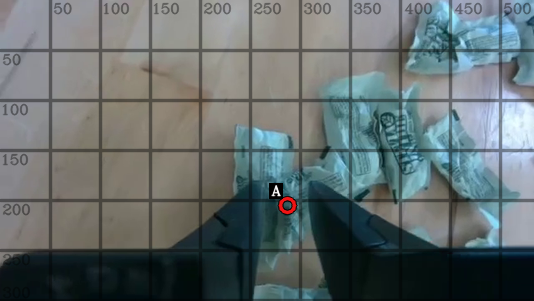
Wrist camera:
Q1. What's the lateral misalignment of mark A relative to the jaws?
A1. left: 0.1 cm

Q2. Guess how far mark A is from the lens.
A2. about 11.5 cm

